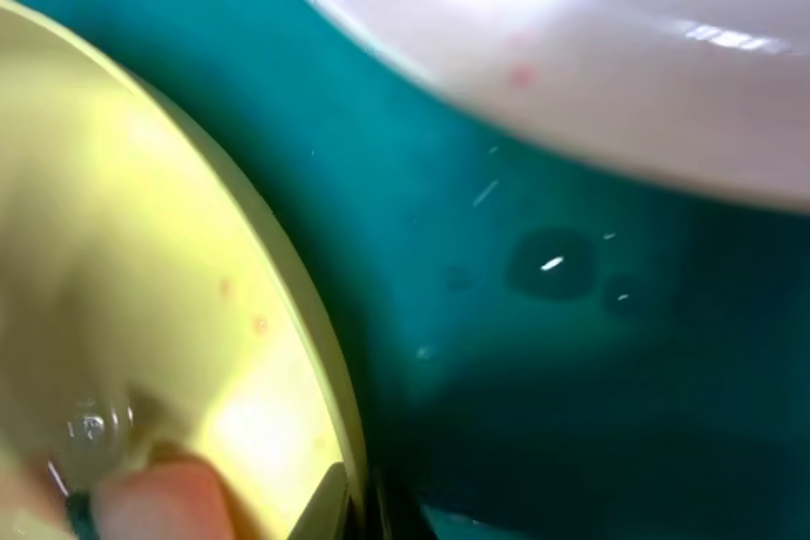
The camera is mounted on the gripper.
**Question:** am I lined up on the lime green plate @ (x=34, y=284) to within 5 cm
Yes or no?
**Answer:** no

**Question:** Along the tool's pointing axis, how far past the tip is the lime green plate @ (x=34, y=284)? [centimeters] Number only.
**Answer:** 5.9

